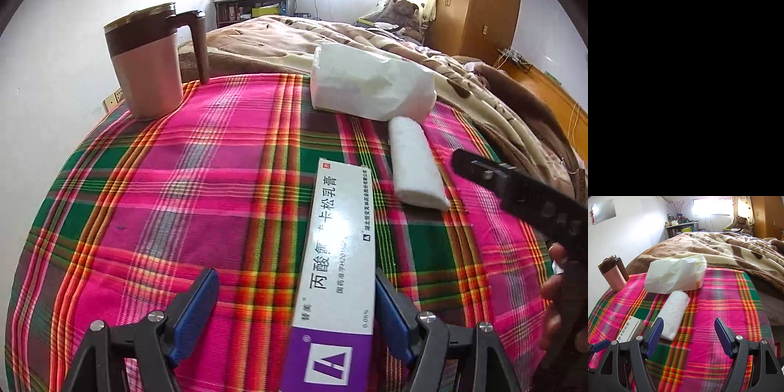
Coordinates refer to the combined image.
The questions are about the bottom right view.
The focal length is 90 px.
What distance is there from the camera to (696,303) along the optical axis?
0.189 meters

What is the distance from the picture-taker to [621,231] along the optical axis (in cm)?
87.1

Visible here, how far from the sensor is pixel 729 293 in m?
0.195

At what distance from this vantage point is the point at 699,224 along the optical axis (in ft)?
6.194

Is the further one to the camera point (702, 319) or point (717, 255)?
point (717, 255)

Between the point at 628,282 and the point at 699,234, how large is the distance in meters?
1.081

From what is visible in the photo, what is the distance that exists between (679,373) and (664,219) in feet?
8.324

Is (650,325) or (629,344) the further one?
(650,325)

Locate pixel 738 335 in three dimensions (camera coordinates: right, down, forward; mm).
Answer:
(50, 40, 72)

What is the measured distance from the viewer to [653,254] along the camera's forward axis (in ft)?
1.837

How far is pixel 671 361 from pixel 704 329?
0.078 meters

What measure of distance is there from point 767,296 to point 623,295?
52.3 cm

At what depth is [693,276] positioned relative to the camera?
0.187 meters

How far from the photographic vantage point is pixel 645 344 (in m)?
0.068

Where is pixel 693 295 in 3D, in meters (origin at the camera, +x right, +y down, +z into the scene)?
(0.017, 0.003, 0.208)

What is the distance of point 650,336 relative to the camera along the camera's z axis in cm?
7.7

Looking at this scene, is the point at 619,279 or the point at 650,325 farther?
the point at 619,279

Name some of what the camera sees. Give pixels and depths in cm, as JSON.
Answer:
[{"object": "bed", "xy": [735, 245], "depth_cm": 51.5}, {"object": "white plastic tissue pack", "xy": [675, 275], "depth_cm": 20.0}, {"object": "rolled white tissue wad", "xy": [674, 312], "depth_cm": 16.1}]
